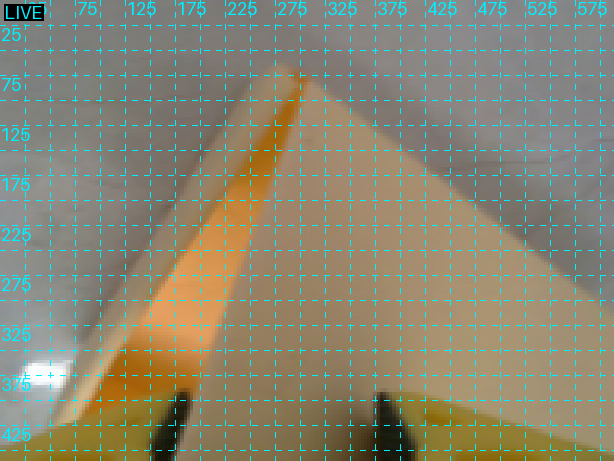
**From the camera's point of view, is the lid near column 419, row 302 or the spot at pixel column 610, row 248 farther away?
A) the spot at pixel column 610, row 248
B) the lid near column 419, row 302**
A

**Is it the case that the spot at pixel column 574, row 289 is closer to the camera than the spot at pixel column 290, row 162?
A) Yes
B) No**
B

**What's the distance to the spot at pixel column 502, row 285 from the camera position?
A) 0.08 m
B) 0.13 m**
B

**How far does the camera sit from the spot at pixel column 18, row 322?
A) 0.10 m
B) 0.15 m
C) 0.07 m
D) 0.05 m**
B

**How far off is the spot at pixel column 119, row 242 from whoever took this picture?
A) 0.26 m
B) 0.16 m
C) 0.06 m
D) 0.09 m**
B

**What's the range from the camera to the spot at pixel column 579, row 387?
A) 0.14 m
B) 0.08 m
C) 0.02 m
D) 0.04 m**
A

